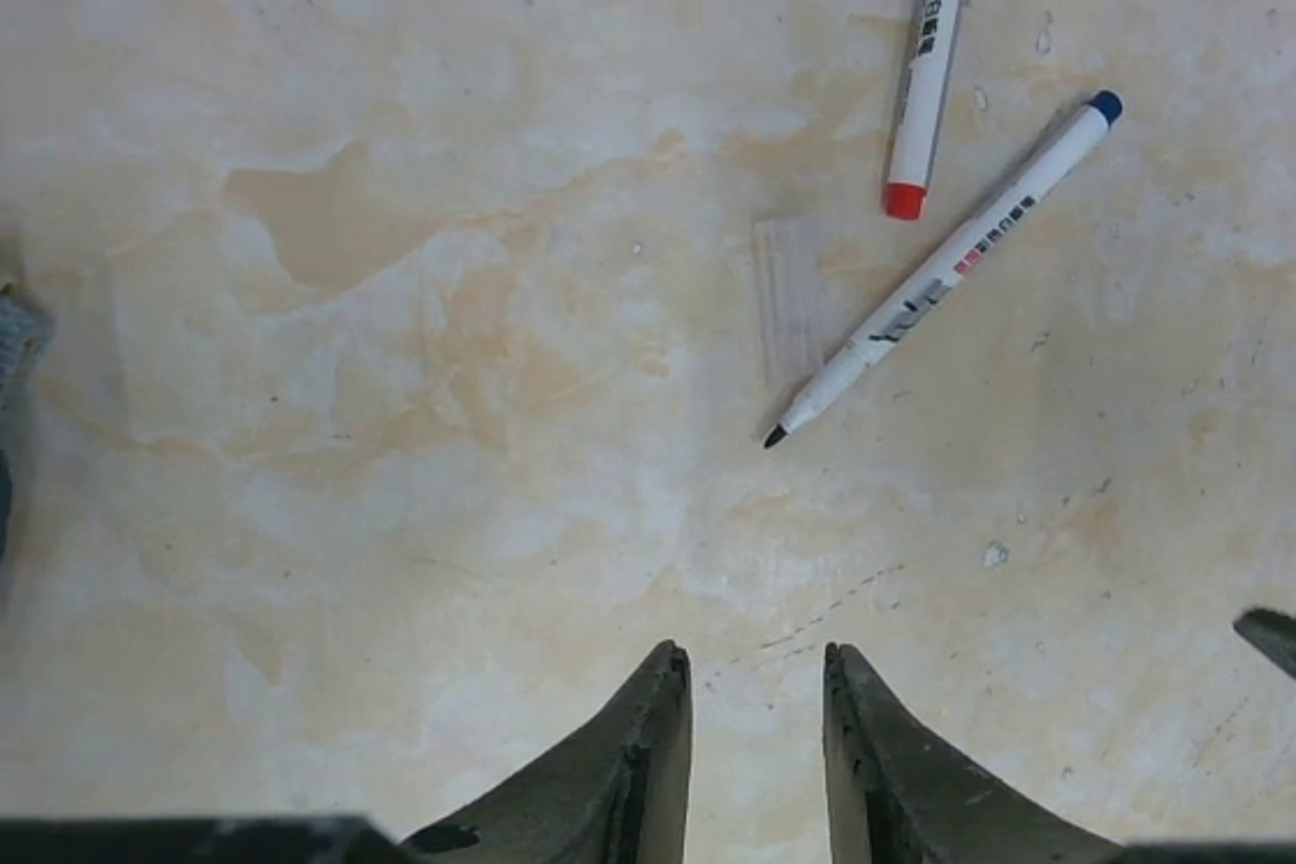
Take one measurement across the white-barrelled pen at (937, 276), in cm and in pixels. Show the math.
True span ≈ 13.4 cm
Edges: (769, 445), (1116, 98)
Span in the image = √((1116 - 769)² + (445 - 98)²) = 491 px
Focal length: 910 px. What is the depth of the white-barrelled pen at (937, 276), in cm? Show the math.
Depth = focal length · true span / span in the image = 910 · 13.4 / 491 = 24.8 cm
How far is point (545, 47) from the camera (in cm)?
20.3
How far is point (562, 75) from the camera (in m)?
0.21
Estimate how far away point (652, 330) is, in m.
0.23
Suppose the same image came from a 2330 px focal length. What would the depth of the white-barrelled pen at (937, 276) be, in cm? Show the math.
Depth = focal length · true span / span in the image = 2330 · 13.4 / 491 = 63.6 cm
